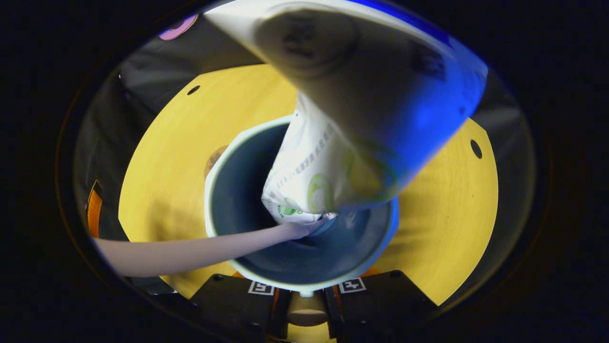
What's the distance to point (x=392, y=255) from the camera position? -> It's roughly 6.3 inches from the lens.
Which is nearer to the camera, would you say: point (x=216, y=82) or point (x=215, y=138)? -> Point (x=215, y=138) sits closer.
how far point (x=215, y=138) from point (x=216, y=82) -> Around 12.5 inches.
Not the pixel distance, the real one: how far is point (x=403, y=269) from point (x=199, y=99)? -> My estimate is 26.0 inches.
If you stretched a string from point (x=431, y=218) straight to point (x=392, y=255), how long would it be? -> About 3.6 inches.
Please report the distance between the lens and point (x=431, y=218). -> 6.7 inches or so.
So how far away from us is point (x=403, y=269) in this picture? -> Its depth is about 5.8 inches.
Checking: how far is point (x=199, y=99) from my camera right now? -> I'd say 13.0 inches.
